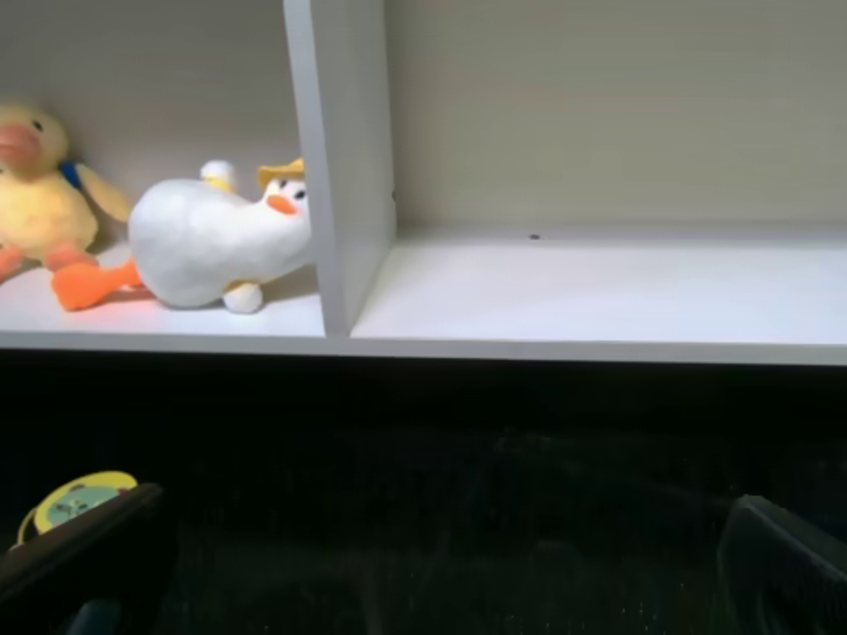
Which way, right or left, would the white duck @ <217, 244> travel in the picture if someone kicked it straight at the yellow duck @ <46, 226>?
left
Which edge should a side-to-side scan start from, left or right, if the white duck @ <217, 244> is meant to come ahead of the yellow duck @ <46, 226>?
right
